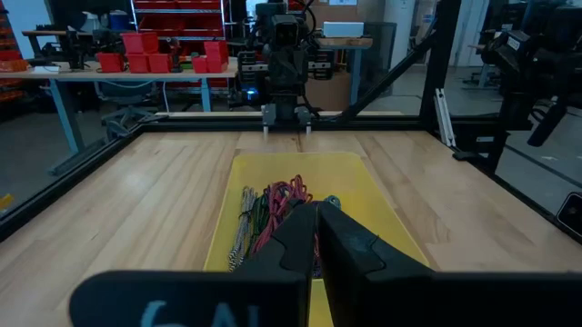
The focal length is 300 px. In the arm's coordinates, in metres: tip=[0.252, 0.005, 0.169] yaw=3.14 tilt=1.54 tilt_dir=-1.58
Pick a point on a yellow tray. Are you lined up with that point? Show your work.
Yellow tray: pixel (334, 173)
Where the gripper would land if lowered straight down: below the image
Gap right in the image ~ 0.053 m
Gap up in the image ~ 0.329 m
Image right, in the arm's axes = (cos(yaw), sin(yaw)) = (cos(3.14), sin(3.14)) = (-1.000, 0.002)
Image up, in the arm's axes = (-sin(yaw), cos(yaw)) = (-0.002, -1.000)
Move = gap right * image right + gap up * image up = 0.053 * (-1.000, 0.002) + 0.329 * (-0.002, -1.000) = (-0.054, -0.329) m
Goal = tip + move = (0.252, 0.005) + (-0.054, -0.329) = (0.198, -0.324) m
Length of the move = sqrt((-0.054)**2 + (-0.329)**2) = 0.333 m
Lined up (within 0.02 m)? 0.333 >= 0.02, so no
